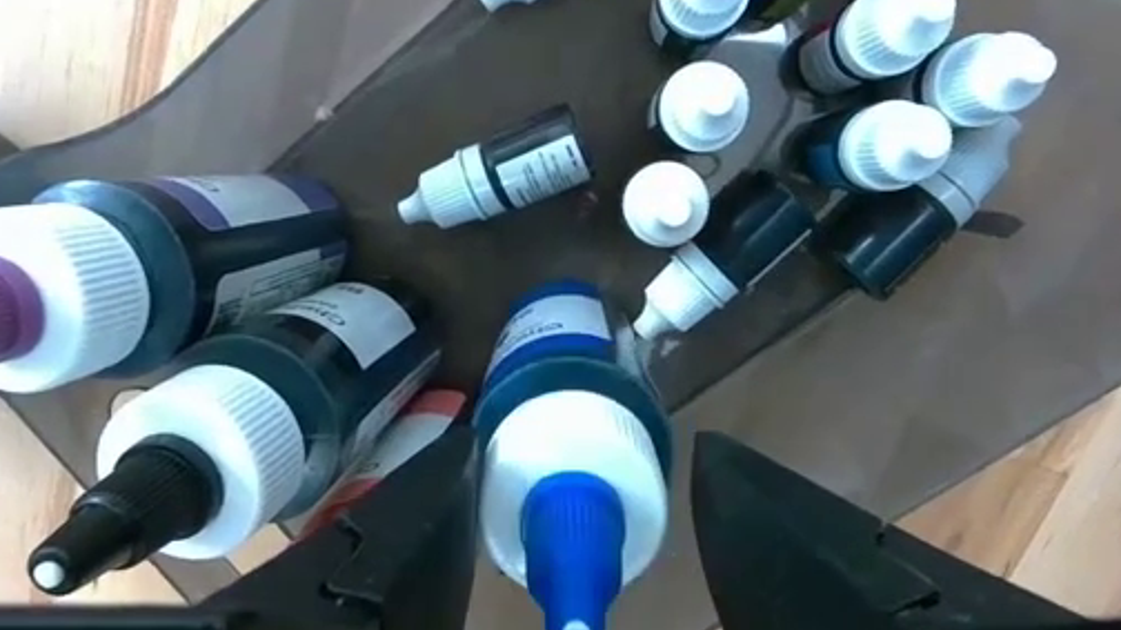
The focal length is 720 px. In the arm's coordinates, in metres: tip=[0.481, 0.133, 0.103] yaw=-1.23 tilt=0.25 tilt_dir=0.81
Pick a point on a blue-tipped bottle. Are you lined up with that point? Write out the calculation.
Blue-tipped bottle: pixel (570, 459)
Spot straight below the gripper: (599, 469)
Offset right in the image ≈ -0.004 m
Offset up in the image ≈ 0.006 m
Image right, in the arm's axes = (cos(yaw), sin(yaw)) = (cos(-1.23), sin(-1.23)) = (0.334, -0.942)
Image up, in the arm's axes = (-sin(yaw), cos(yaw)) = (0.942, 0.334)
Move = offset right × image right + offset up × image up = -0.004 × (0.334, -0.942) + 0.006 × (0.942, 0.334) = (0.004, 0.006) m
New position = tip + move = (0.481, 0.133) + (0.004, 0.006) = (0.485, 0.139) m
Distance to move = √(0.004² + 0.006²) = 0.007 m
Lined up (within 0.02 m)? 0.007 < 0.02, so yes
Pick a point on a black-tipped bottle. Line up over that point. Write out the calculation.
Black-tipped bottle: pixel (205, 453)
Spot straight below the gripper: (599, 469)
Offset right in the image ≈ -0.057 m
Offset up in the image ≈ 0.004 m
Image right, in the arm's axes = (cos(yaw), sin(yaw)) = (cos(-1.23), sin(-1.23)) = (0.334, -0.942)
Image up, in the arm's axes = (-sin(yaw), cos(yaw)) = (0.942, 0.334)
Move = offset right × image right + offset up × image up = -0.057 × (0.334, -0.942) + 0.004 × (0.942, 0.334) = (-0.015, 0.055) m
New position = tip + move = (0.481, 0.133) + (-0.015, 0.055) = (0.466, 0.188) m
Distance to move = √((-0.015)² + 0.055²) = 0.057 m
Already lined up (within 0.02 m)? 0.057 ≥ 0.02, so no
